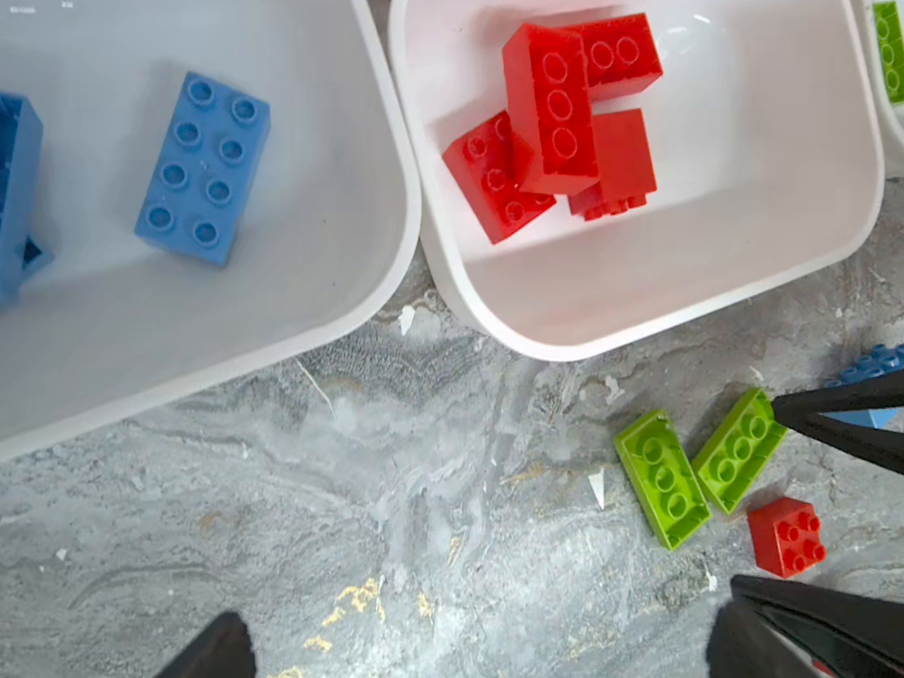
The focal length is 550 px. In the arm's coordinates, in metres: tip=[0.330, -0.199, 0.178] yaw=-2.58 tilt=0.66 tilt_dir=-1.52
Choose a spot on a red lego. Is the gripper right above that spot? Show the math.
Red lego: at (476, 155)
Spot straight below the gripper: (355, 476)
Offset right in the picture ≈ 0.046 m
Offset up in the picture ≈ 0.133 m
Picture right, in the arm's axes = (cos(yaw), sin(yaw)) = (cos(-2.58), sin(-2.58)) = (-0.846, -0.533)
Picture up, in the arm's axes = (-sin(yaw), cos(yaw)) = (0.533, -0.846)
Move = offset right × picture right + offset up × picture up = 0.046 × (-0.846, -0.533) + 0.133 × (0.533, -0.846) = (0.032, -0.137) m
New position = tip + move = (0.330, -0.199) + (0.032, -0.137) = (0.362, -0.336) m
Distance to move = √(0.032² + (-0.137)²) = 0.141 m
Lined up (within 0.02 m)? 0.141 ≥ 0.02, so no
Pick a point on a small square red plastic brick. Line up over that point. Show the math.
Small square red plastic brick: at (546, 101)
Spot straight below the gripper: (355, 476)
Offset right in the picture ≈ 0.068 m
Offset up in the picture ≈ 0.150 m
Picture right, in the arm's axes = (cos(yaw), sin(yaw)) = (cos(-2.58), sin(-2.58)) = (-0.846, -0.533)
Picture up, in the arm's axes = (-sin(yaw), cos(yaw)) = (0.533, -0.846)
Move = offset right × picture right + offset up × picture up = 0.068 × (-0.846, -0.533) + 0.150 × (0.533, -0.846) = (0.022, -0.163) m
New position = tip + move = (0.330, -0.199) + (0.022, -0.163) = (0.352, -0.362) m
Distance to move = √(0.022² + (-0.163)²) = 0.164 m
Lined up already (within 0.02 m)? 0.164 ≥ 0.02, so no
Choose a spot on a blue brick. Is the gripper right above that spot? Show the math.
Blue brick: at (215, 138)
Spot straight below the gripper: (355, 476)
Offset right in the picture ≈ -0.059 m
Offset up in the picture ≈ 0.128 m
Picture right, in the arm's axes = (cos(yaw), sin(yaw)) = (cos(-2.58), sin(-2.58)) = (-0.846, -0.533)
Picture up, in the arm's axes = (-sin(yaw), cos(yaw)) = (0.533, -0.846)
Move = offset right × picture right + offset up × picture up = -0.059 × (-0.846, -0.533) + 0.128 × (0.533, -0.846) = (0.118, -0.077) m
New position = tip + move = (0.330, -0.199) + (0.118, -0.077) = (0.448, -0.276) m
Distance to move = √(0.118² + (-0.077)²) = 0.141 m
Lined up (within 0.02 m)? 0.141 ≥ 0.02, so no
